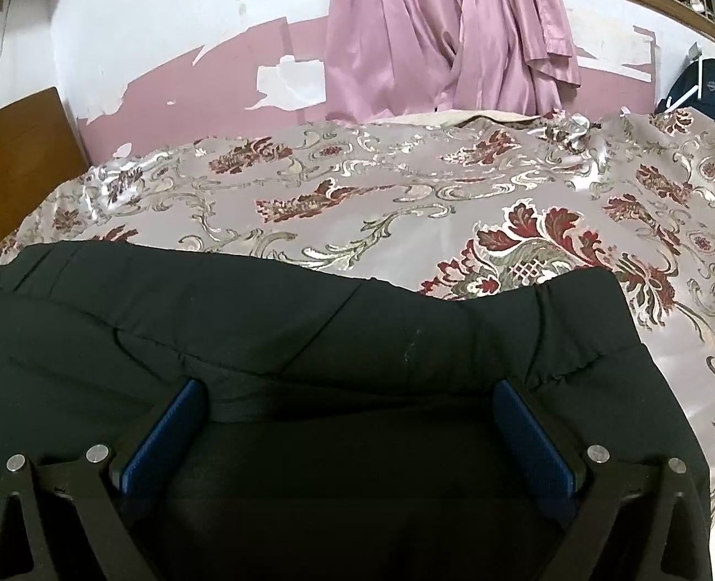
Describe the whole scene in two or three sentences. A dark, padded piece of fabric fills the foreground, with the gripper's two blue-padded fingers against it. Behind it lies a shiny bedspread with a red and silver floral pattern. In the background, a pink cloth hangs in front of a wall with peeling pink and white paint.
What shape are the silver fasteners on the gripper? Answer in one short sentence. They are round.
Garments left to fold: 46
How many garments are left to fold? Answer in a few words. 46 garments
Which one's further back, the shiny floral bedspread near <399, 199> or the spot at <382, 9>? The spot at <382, 9> is more distant.
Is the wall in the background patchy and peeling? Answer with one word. Yes
